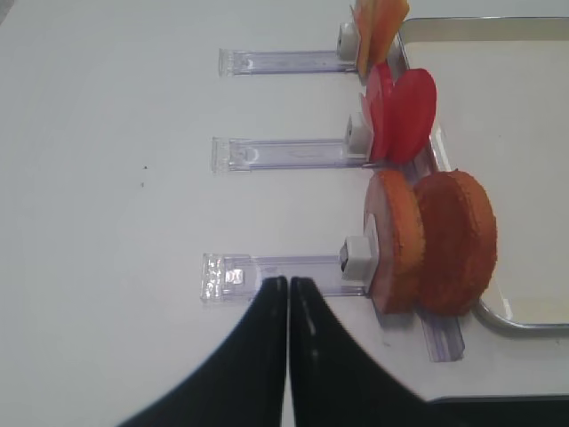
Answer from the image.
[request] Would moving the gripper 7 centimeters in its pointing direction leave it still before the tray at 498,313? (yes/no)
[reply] yes
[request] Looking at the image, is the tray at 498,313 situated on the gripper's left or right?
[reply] right
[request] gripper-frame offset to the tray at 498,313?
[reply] 16.0 centimeters to the right, 13.3 centimeters down and 16.9 centimeters forward
